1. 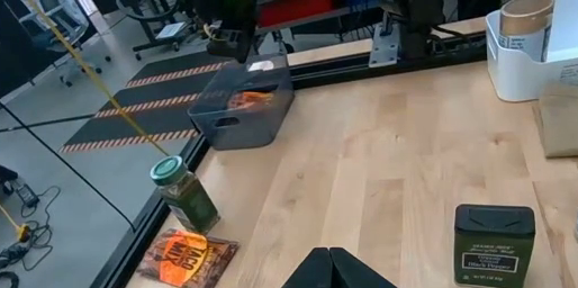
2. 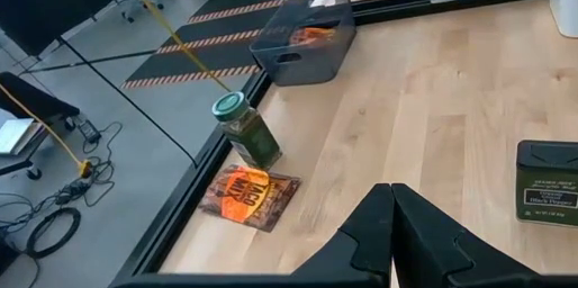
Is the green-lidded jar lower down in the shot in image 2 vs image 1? no
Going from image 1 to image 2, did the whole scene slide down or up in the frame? up
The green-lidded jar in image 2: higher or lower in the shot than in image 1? higher
